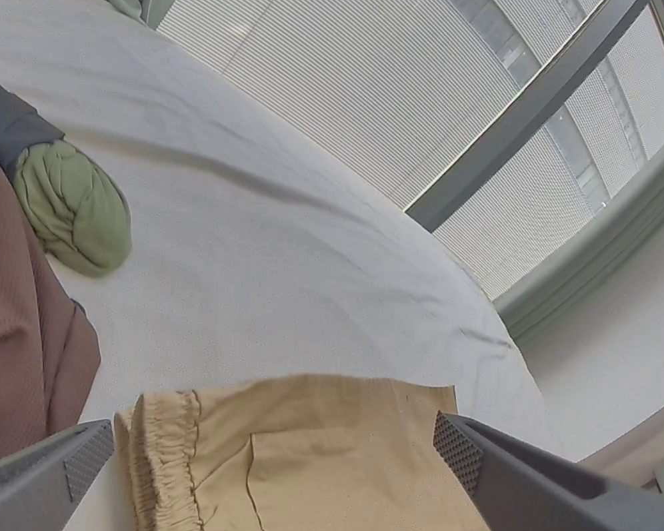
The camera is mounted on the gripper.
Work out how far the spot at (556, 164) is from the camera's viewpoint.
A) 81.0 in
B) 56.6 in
B
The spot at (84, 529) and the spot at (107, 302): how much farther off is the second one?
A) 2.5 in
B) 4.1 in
B
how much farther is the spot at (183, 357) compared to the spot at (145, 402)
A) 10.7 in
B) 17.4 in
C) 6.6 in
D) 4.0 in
D
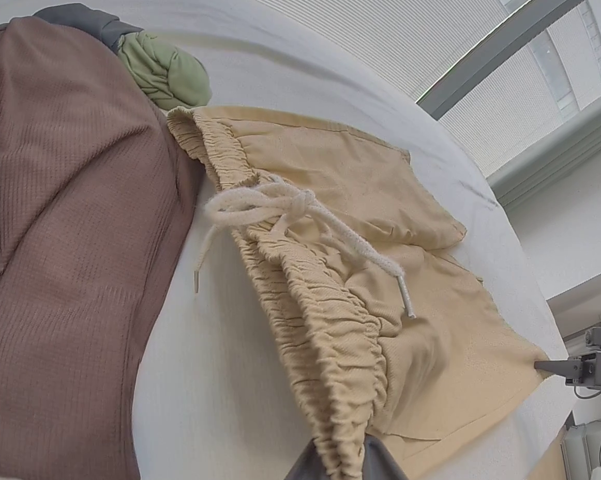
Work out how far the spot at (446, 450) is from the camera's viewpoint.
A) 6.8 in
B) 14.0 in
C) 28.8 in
A
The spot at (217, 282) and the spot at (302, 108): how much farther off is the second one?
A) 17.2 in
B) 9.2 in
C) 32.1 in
B
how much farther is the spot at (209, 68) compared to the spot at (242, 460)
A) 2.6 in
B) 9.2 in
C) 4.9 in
B
